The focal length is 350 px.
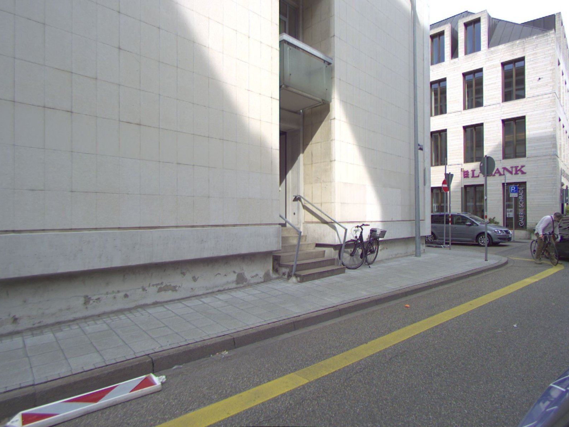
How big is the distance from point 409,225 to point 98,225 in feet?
31.1

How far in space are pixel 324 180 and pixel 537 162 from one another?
19859 mm

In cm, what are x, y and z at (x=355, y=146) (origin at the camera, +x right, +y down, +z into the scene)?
(189, -171, 941)

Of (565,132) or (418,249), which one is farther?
(565,132)

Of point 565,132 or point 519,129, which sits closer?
point 565,132

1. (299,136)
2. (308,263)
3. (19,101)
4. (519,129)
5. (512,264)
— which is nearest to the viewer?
(19,101)

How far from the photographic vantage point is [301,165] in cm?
951

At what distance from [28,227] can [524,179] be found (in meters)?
26.1

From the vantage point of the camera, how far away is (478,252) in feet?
43.7

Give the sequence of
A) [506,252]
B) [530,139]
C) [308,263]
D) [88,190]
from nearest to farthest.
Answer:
[88,190]
[308,263]
[506,252]
[530,139]

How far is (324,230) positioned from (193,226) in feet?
13.2

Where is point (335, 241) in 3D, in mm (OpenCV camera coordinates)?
(1271, 671, 8799)

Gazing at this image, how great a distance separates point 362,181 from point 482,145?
969 inches

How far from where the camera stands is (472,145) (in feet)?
97.9

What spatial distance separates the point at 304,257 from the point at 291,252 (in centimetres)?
42

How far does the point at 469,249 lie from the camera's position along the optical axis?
1488 centimetres

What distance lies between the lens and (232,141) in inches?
256

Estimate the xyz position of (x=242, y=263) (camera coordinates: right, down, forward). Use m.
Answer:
(-0.81, 0.94, 6.82)

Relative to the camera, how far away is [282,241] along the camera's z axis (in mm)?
8521

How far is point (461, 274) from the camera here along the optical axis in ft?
28.3

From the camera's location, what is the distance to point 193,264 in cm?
600

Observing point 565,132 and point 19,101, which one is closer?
point 19,101

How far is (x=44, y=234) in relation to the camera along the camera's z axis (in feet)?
14.3
